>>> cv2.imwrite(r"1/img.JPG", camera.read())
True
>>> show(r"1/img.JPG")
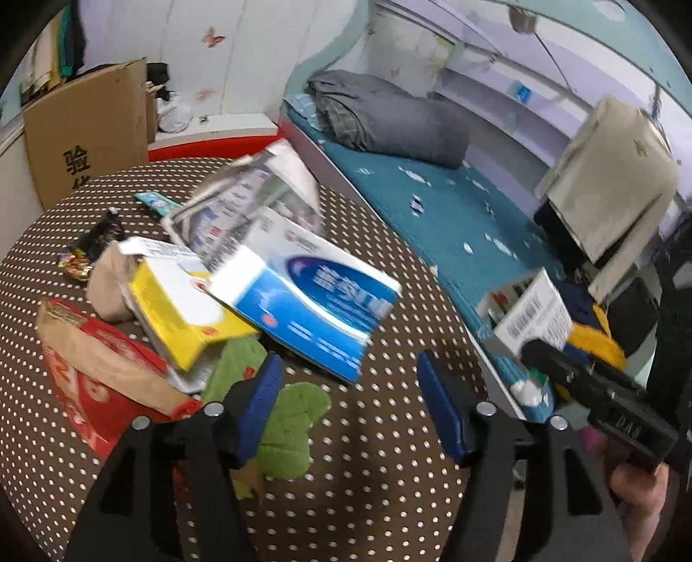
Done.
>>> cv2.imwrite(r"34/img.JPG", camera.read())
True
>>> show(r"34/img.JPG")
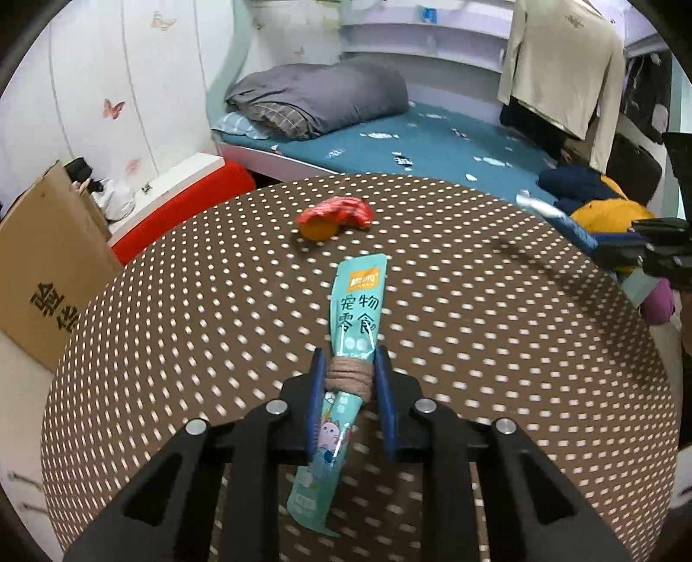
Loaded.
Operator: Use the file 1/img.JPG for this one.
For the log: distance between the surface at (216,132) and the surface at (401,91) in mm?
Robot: 1134 mm
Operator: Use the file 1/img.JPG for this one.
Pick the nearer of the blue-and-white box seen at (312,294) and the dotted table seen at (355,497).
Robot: the dotted table
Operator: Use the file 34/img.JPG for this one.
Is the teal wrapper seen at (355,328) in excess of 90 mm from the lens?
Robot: yes
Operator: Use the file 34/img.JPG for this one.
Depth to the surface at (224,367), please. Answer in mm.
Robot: 132 mm
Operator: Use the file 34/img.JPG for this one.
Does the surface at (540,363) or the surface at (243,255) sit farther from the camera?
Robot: the surface at (243,255)
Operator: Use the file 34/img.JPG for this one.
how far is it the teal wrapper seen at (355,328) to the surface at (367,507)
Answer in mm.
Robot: 88 mm
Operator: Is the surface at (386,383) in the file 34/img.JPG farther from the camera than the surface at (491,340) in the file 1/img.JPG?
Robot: no
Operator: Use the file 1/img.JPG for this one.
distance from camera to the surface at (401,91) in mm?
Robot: 1323 mm
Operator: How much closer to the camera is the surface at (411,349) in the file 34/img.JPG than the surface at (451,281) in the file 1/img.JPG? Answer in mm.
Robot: 582 mm
